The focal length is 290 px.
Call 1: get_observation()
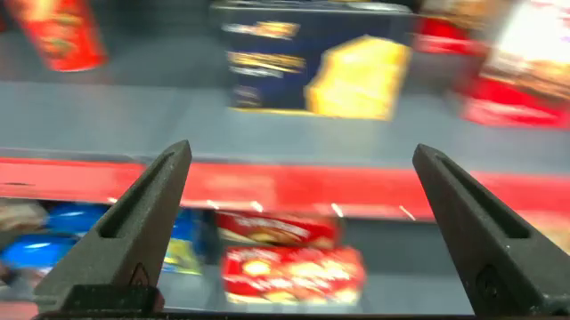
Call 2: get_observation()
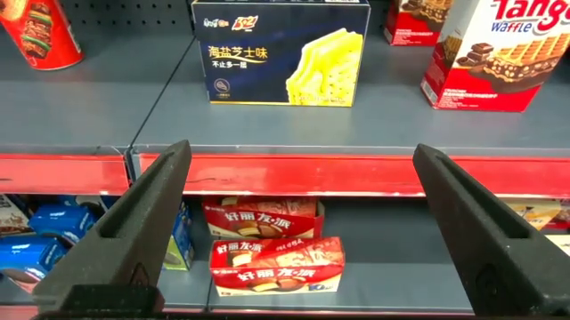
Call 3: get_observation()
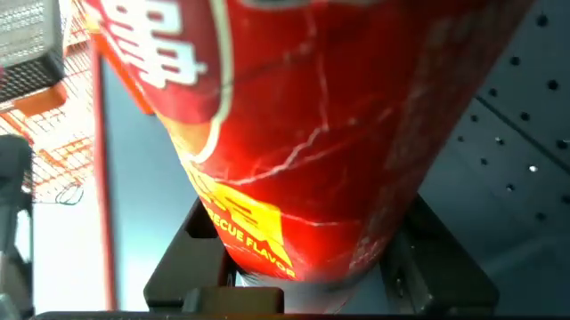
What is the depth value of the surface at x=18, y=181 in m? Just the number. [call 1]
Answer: 0.296
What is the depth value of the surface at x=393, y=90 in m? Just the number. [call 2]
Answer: 0.357
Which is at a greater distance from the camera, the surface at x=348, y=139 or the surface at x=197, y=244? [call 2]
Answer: surface at x=197, y=244
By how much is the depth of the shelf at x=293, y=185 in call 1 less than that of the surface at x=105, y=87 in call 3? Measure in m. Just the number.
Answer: 0.062
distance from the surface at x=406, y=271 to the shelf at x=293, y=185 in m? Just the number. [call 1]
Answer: 0.438
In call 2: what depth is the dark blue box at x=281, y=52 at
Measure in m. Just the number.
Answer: 0.293
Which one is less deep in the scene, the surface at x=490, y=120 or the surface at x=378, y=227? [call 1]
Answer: surface at x=490, y=120
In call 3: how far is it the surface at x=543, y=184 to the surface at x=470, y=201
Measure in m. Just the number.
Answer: 0.050
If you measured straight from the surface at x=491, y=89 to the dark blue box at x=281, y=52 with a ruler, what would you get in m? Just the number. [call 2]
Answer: 0.226
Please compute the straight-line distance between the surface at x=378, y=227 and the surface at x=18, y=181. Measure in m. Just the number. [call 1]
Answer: 0.617
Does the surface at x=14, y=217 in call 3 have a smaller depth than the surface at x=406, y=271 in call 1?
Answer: yes
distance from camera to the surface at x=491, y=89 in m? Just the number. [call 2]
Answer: 0.306
